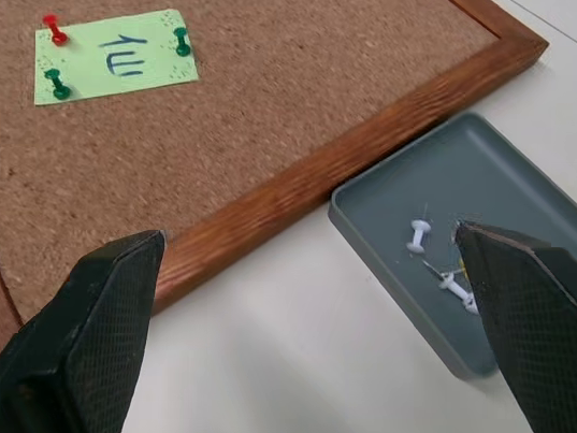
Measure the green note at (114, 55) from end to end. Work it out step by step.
True span ≈ 7.0 cm
Endpoints: (36, 68), (178, 45)
Apparent span = √((178 − 36)² + (68 − 45)²) = 144 px
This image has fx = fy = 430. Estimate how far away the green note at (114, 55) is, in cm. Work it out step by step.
Depth = focal length × true span / apparent span = 430 × 7.0 / 144 = 20.9 cm
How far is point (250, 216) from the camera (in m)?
0.176
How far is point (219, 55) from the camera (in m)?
0.217
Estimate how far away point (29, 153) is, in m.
0.185
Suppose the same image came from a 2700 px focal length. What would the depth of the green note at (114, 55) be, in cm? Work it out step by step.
Depth = focal length × true span / apparent span = 2700 × 7.0 / 144 = 131.2 cm
